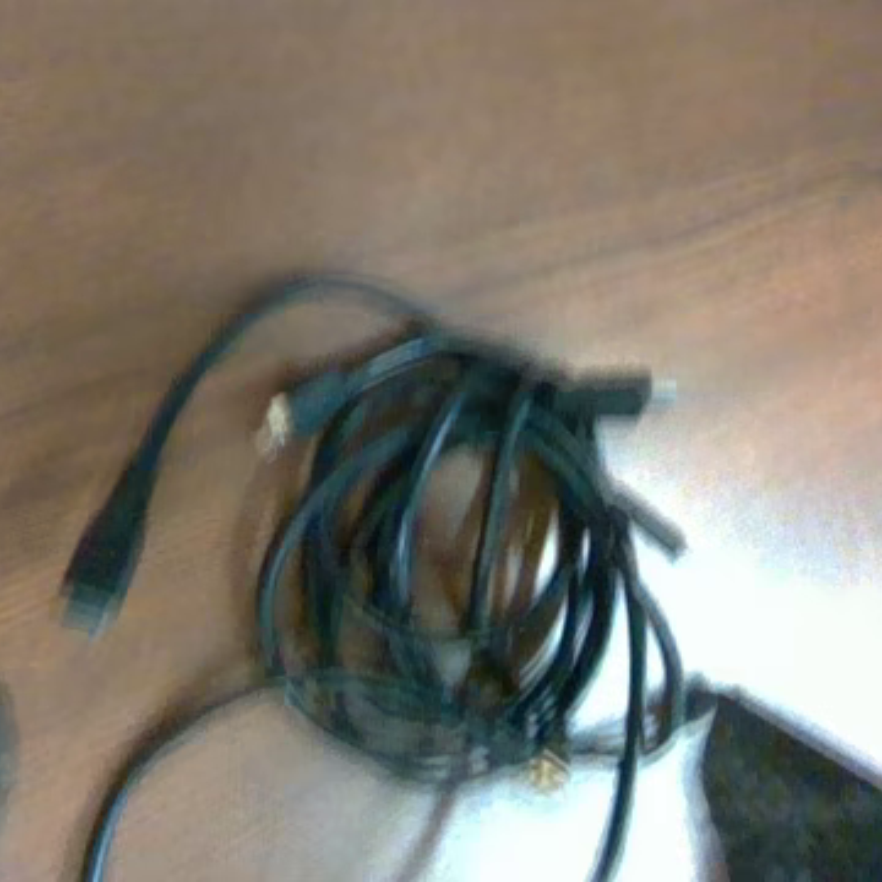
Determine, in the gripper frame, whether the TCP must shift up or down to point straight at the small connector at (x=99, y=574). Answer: Down
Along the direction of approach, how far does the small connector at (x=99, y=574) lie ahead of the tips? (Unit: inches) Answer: 3.8 inches
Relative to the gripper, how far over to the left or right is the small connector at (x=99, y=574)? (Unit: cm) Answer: Left: 6.7 centimeters
